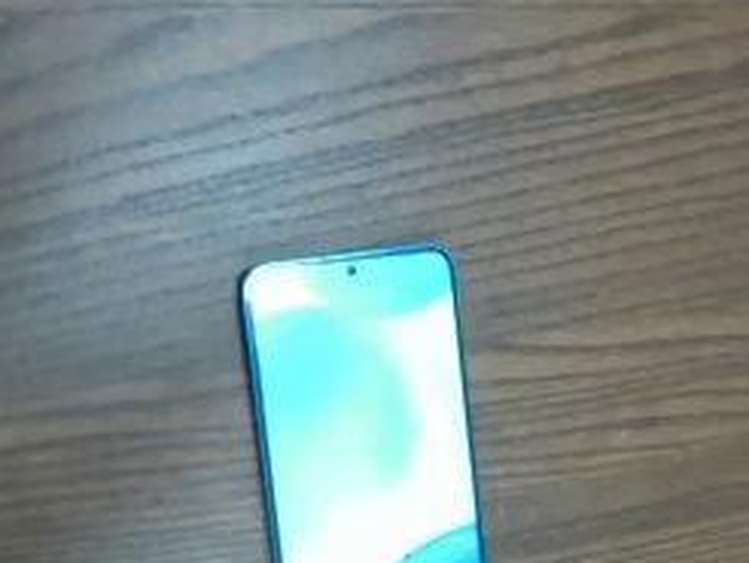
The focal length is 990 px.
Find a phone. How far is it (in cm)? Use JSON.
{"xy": [354, 311], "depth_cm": 33.8}
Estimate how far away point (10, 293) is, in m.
0.307
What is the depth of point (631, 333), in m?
0.388
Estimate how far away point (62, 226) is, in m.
0.312
